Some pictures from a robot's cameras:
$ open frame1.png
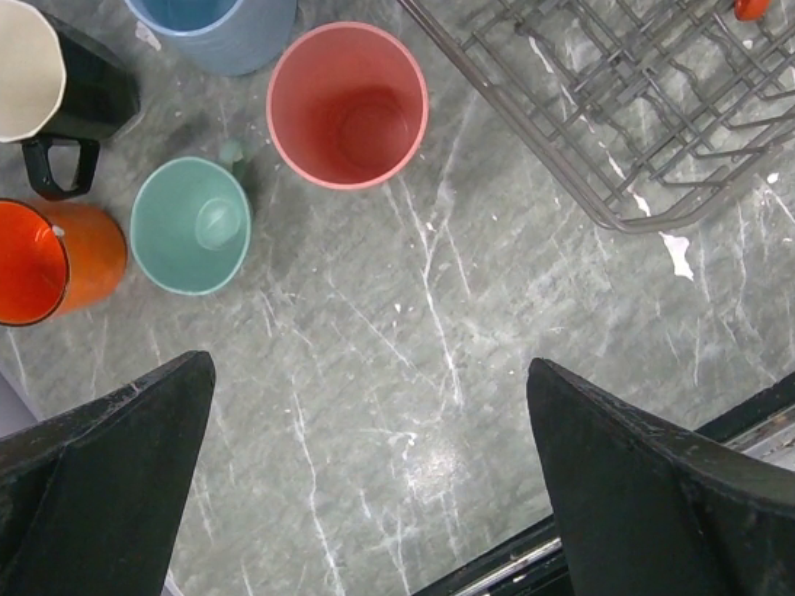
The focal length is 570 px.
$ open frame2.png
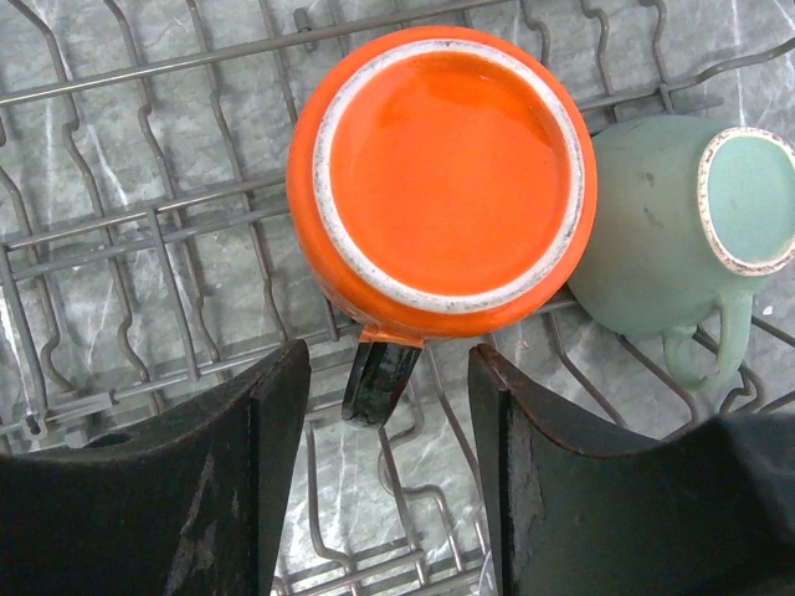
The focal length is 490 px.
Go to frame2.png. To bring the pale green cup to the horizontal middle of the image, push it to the left.
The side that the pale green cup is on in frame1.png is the left.
